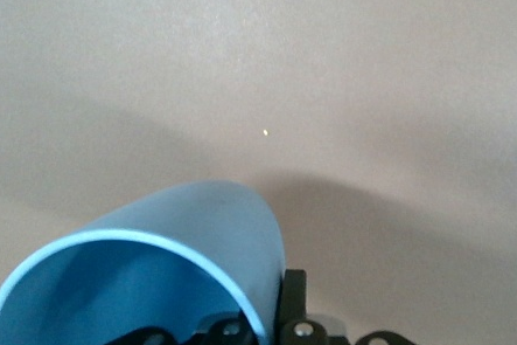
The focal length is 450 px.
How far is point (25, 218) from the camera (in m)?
0.294
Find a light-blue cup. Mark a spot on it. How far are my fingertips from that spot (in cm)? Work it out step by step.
Where the fingertips would meet: at (278, 314), depth ≈ 16.4 cm
Light-blue cup: at (188, 254), depth ≈ 11.3 cm
Ahead = object depth − fingertip depth = 11.3 − 16.4 = -5.1 cm
Right of the fingertips ≈ -1.9 cm
Down from the fingertips ≈ -3.5 cm
Distance = √(ahead² + right² + down²) = √((-5.1)² + (-1.9)² + (-3.5)²) = 6.5 cm
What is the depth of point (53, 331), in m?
0.137
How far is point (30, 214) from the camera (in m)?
0.293
